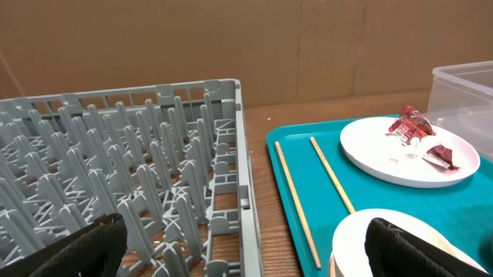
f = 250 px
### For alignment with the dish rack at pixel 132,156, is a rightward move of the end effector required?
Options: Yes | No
No

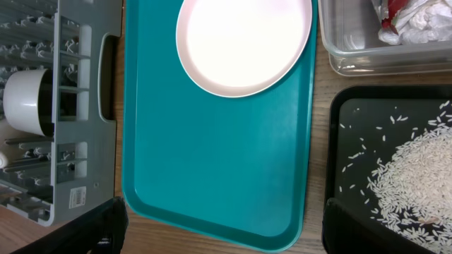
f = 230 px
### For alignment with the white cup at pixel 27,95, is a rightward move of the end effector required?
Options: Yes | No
No

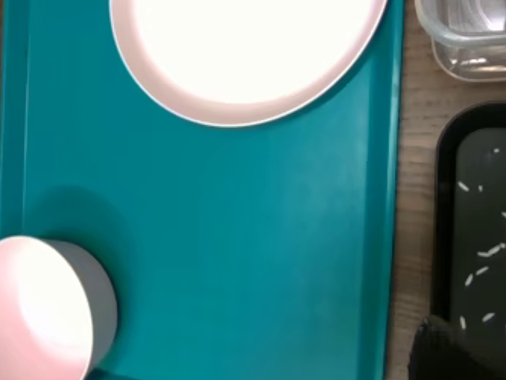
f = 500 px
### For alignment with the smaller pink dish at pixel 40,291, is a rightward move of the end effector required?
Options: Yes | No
No

